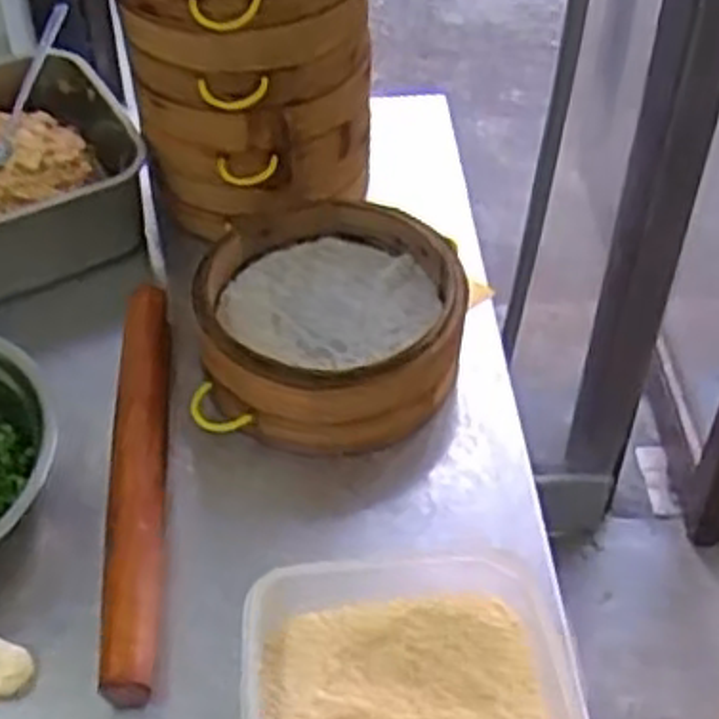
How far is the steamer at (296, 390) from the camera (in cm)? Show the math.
Edge pixels: (191, 307), (469, 307)
Actual size ≈ 18.3 cm
Size in pixels = 469 - 191 = 278 px
Focal length ≈ 1110 px
Distance = focal length · actual size / size in pixels = 1110 · 18.3 / 278 = 73.1 cm
